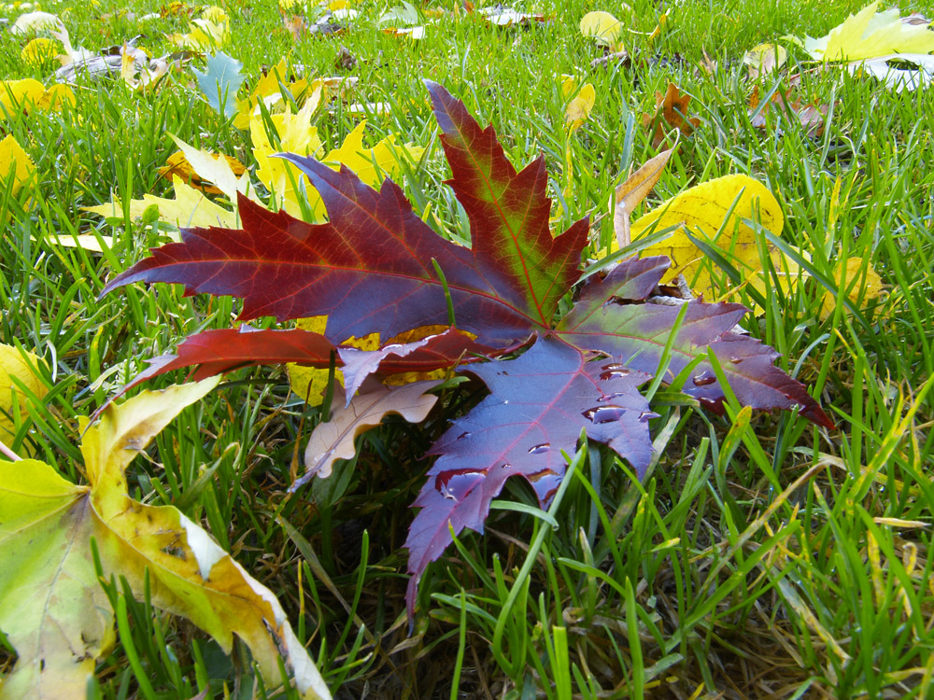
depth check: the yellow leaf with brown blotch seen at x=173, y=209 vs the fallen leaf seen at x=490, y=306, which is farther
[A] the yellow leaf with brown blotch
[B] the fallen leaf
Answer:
[A] the yellow leaf with brown blotch
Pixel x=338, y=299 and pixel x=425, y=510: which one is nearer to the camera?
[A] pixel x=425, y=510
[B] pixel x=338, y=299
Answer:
[A] pixel x=425, y=510
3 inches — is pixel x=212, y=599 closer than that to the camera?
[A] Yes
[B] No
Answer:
[B] No
